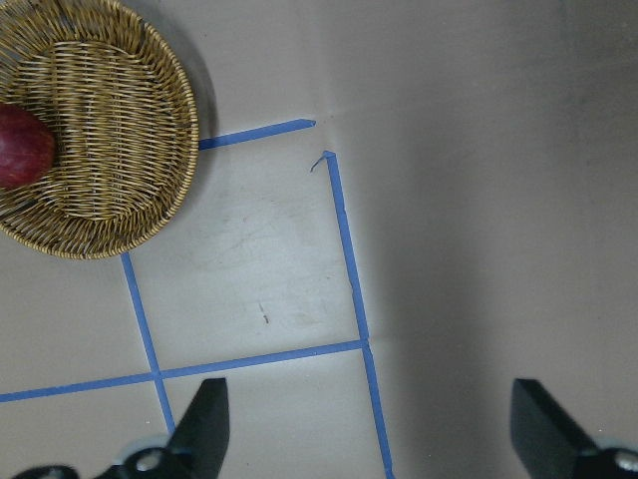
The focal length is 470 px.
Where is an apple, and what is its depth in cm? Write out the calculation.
Position in the image: (27, 144)
Edge pixels: (27, 112), (27, 184)
Apparent span = 184 - 112 = 72 px
Real span ~ 6.6 cm
Depth = focal length * real span / apparent span = 470 * 6.6 / 72 = 43.1 cm
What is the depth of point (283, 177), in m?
0.470
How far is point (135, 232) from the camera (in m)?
0.460
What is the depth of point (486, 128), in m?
0.448
